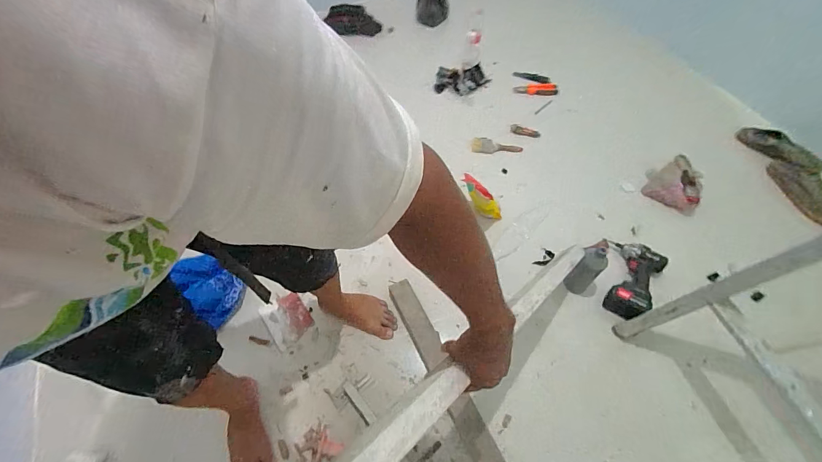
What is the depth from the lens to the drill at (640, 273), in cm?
112.9
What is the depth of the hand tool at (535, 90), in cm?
165.3
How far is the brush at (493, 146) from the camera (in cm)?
147.6
